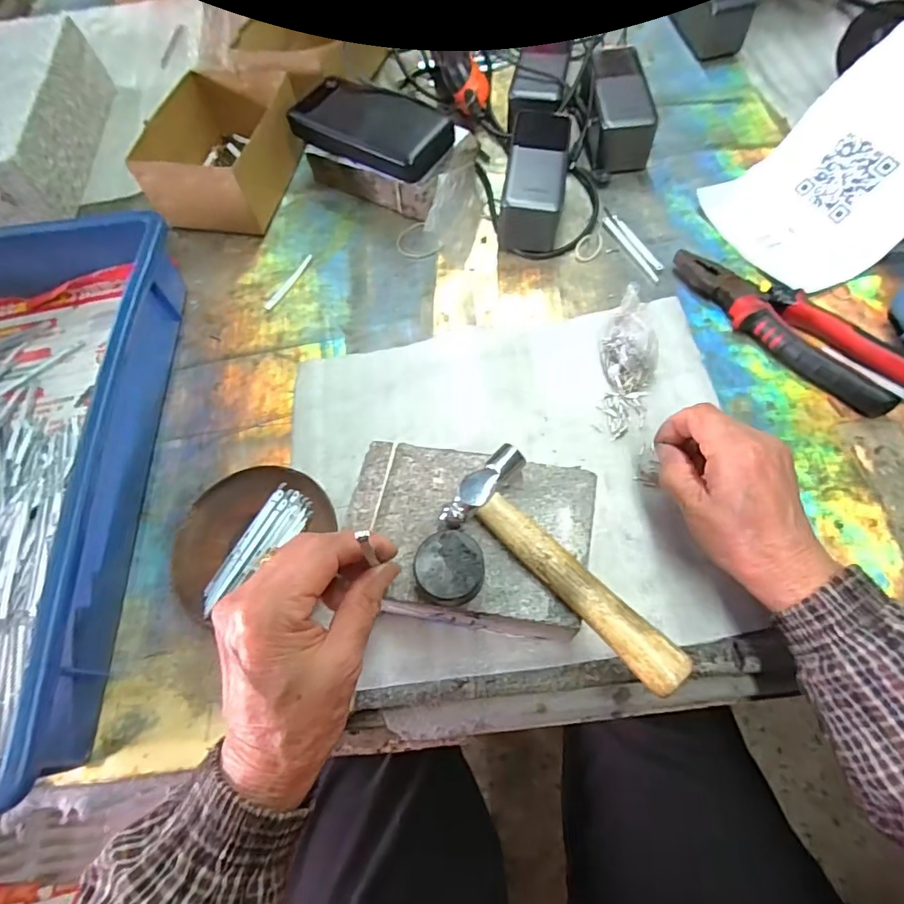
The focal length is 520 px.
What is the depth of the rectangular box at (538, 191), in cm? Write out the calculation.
Opposite edges: (548, 111), (523, 253)
Physical size: about 13.6 cm
Size in the image = sqrt((548 - 523)^2 + (253 - 111)^2) = 144 px
Distance = focal length * physical size / size in the image = 520 * 13.6 / 144 = 49.1 cm
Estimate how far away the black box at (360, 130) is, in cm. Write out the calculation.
Opposite edges: (300, 100), (446, 154)
Physical size: about 15.0 cm
Size in the image = sqrt((446 - 300)^2 + (154 - 100)^2) = 156 px
Distance = focal length * physical size / size in the image = 520 * 15.0 / 156 = 50.0 cm
